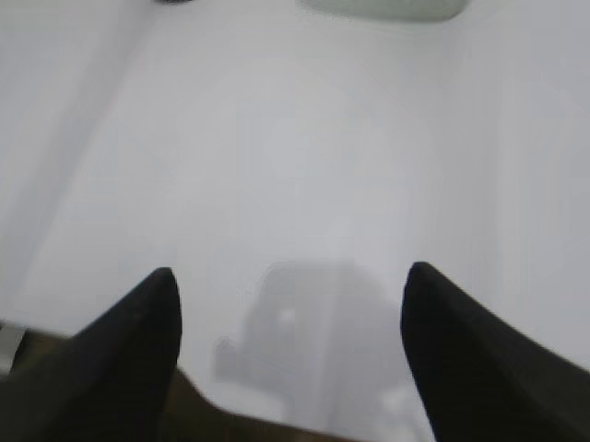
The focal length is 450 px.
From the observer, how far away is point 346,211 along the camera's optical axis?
1.171ft

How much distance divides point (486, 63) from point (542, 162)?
0.109 meters

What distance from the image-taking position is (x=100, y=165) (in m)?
0.400

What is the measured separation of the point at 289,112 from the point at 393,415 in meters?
0.256

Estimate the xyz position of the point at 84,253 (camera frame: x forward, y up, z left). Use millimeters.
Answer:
(362, -40, 169)

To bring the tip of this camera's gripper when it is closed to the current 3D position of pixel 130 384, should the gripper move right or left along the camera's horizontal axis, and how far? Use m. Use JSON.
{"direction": "left", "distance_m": 0.031}

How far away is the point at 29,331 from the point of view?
1.110 ft

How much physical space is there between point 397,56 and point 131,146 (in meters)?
0.258

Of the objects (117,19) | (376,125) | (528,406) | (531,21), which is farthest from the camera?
(117,19)

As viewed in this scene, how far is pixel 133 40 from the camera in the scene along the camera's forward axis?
0.467 metres

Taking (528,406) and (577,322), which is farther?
(577,322)

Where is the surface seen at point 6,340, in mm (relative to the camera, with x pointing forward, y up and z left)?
(336, -100, 214)

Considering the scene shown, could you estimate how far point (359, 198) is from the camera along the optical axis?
0.361 m

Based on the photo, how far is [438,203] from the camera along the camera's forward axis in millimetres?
352

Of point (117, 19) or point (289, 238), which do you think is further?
point (117, 19)

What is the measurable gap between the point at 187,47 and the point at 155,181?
6.13 inches

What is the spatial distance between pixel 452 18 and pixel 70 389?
0.464 metres

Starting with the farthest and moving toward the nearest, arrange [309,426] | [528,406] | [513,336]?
[309,426]
[513,336]
[528,406]

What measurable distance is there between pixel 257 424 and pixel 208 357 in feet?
0.181

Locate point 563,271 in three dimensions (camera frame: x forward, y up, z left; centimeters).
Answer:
(32.0, -4.7, -18.7)

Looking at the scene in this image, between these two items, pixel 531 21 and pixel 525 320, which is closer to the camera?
pixel 525 320

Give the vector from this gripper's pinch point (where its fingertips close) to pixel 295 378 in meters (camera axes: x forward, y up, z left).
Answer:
(0.183, -0.092, 0.000)

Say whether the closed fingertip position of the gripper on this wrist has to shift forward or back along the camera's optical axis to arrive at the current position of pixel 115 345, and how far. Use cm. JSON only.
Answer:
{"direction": "back", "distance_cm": 3.9}

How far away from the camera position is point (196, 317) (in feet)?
1.082

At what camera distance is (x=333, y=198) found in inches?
14.29

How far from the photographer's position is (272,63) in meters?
0.437

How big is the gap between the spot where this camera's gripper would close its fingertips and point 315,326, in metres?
0.207
